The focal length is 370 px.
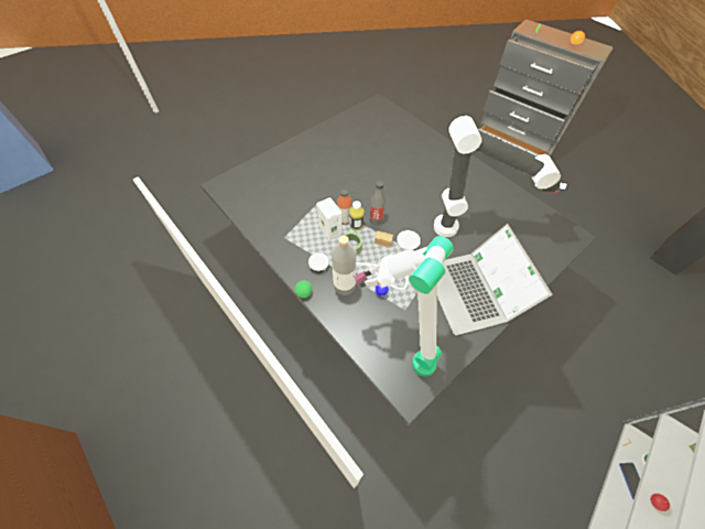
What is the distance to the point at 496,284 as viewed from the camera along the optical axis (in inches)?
56.52

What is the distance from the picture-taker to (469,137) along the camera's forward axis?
1168mm

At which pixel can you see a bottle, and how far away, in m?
[378, 205], 1.534 m

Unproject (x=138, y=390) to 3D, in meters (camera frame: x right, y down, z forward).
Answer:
(-1.117, 0.658, 1.904)

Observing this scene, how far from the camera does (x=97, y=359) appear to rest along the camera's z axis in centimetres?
199.1

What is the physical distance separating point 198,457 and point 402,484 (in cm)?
96.9

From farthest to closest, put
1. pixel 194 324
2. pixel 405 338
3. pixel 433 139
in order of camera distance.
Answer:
1. pixel 194 324
2. pixel 433 139
3. pixel 405 338

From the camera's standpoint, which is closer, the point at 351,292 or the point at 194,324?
the point at 351,292

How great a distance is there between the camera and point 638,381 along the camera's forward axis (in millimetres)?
1945

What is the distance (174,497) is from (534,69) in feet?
9.995

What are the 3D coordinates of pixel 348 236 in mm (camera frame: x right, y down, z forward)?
(-17, -121, 1572)

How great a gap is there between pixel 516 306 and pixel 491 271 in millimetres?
171

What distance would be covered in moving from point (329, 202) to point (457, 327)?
712 millimetres

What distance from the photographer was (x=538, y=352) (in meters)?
2.030

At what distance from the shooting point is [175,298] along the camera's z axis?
2.197 meters

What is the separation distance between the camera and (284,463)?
5.669 ft

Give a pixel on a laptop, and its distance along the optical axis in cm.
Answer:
(490, 284), 145.6 cm

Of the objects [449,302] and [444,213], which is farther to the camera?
[444,213]

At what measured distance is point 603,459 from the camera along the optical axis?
1.747m
